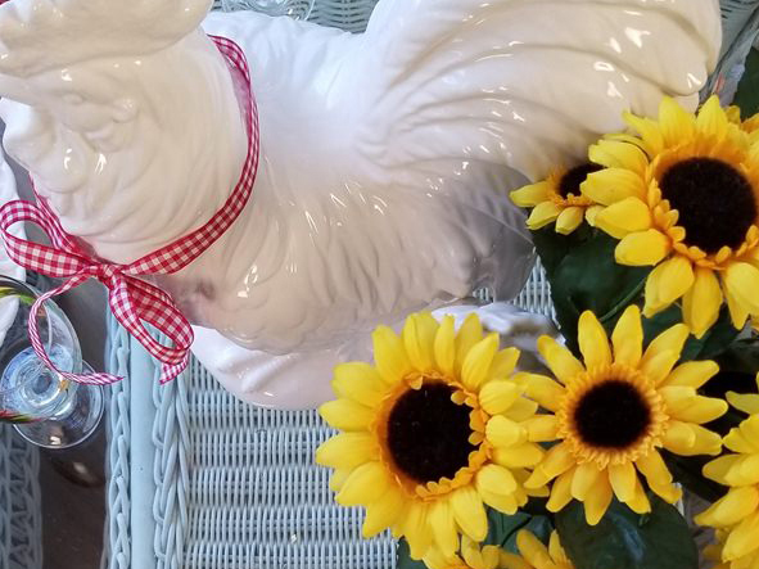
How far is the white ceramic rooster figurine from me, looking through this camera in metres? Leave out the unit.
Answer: 0.769
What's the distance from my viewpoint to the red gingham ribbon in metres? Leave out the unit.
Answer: 0.758
